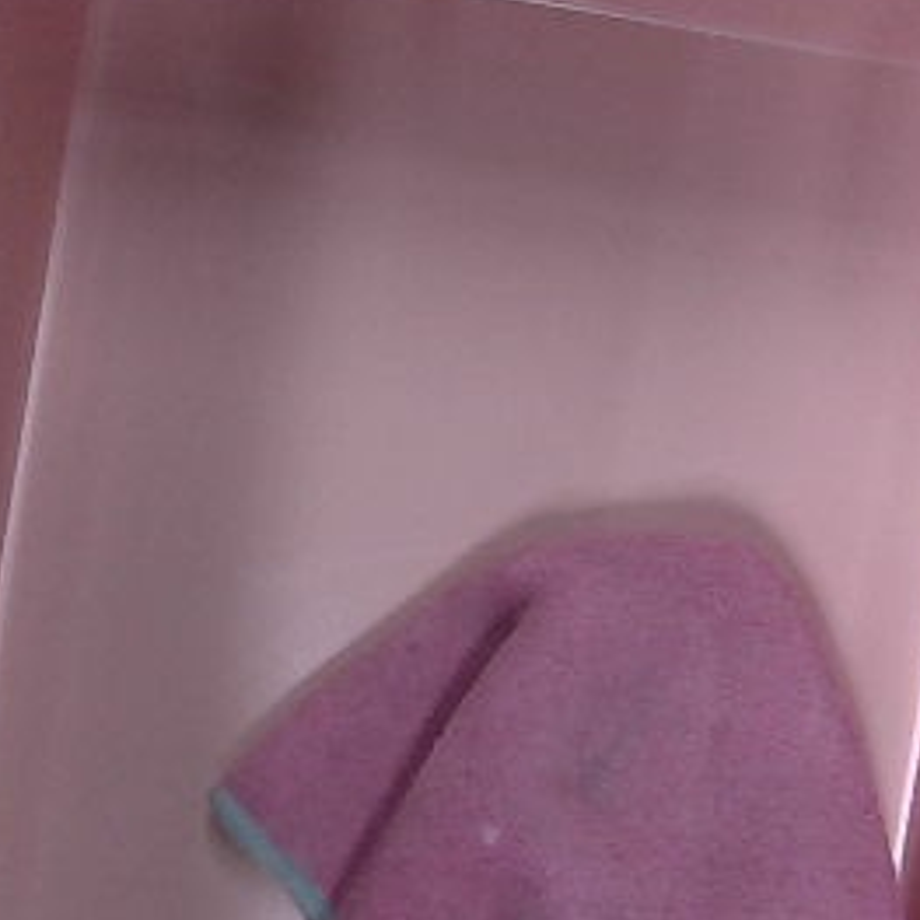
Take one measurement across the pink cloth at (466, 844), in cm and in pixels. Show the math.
Actual size ≈ 15.0 cm
Endpoints: (239, 844), (886, 844)
Size in pixels = 886 - 239 = 647 px
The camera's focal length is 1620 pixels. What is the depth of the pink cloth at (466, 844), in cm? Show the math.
Distance from the camera = focal length · actual size / size in pixels = 1620 · 15.0 / 647 = 37.6 cm
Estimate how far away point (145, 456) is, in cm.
37.7
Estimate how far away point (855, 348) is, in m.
0.382
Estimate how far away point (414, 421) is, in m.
0.379
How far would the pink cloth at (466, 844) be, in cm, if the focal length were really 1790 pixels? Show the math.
Distance from the camera = focal length · actual size / size in pixels = 1790 · 15.0 / 647 = 41.5 cm
